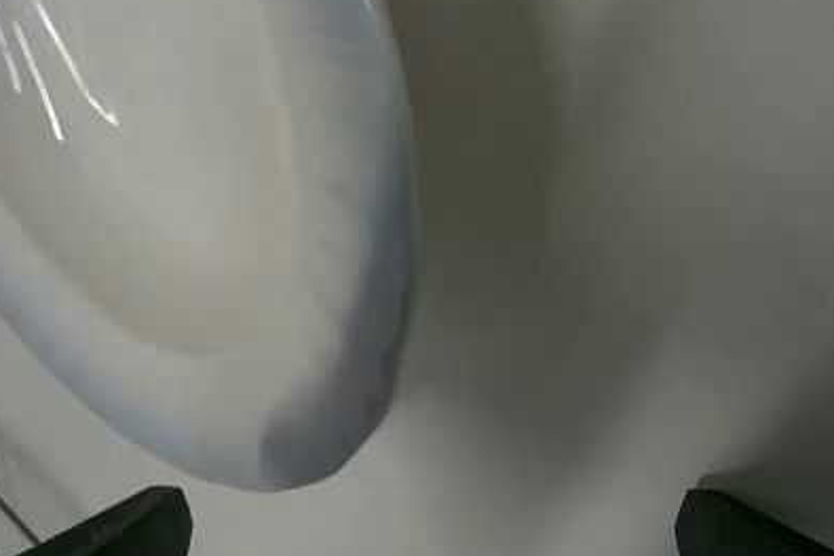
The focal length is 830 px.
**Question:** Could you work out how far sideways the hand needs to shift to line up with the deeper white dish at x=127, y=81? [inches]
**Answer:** 3 in left.

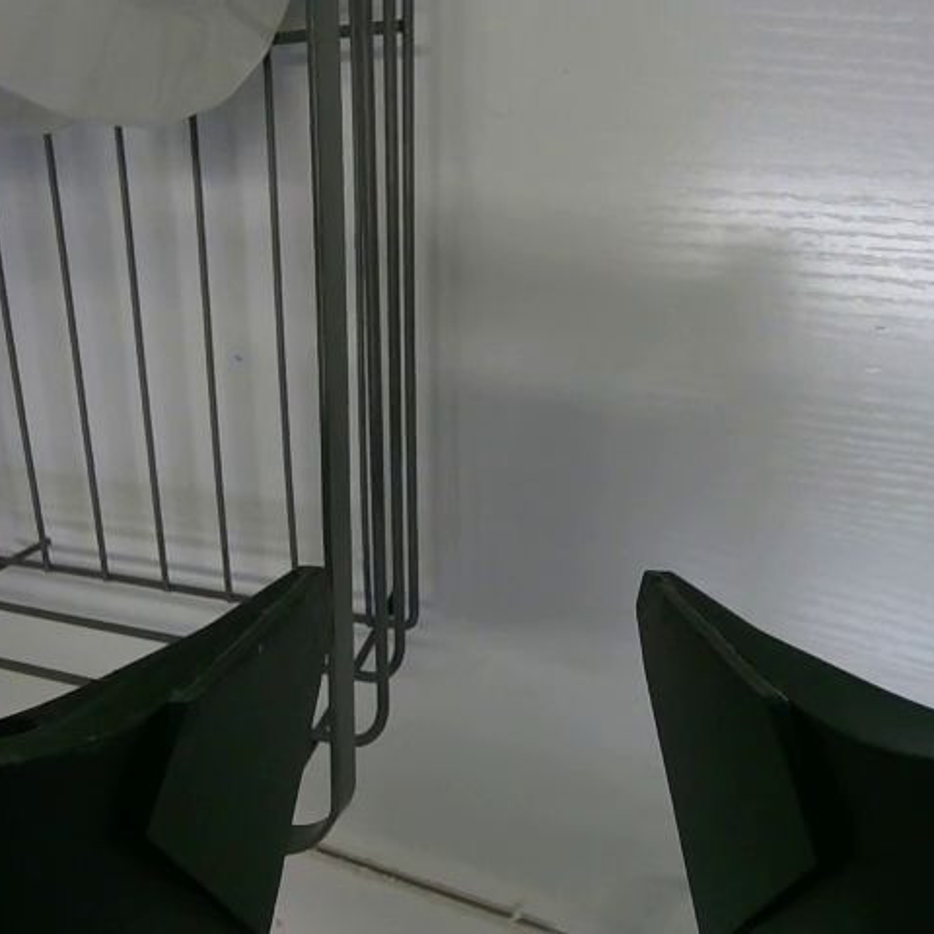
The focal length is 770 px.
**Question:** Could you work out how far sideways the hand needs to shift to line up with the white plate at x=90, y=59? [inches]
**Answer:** 3 in left.

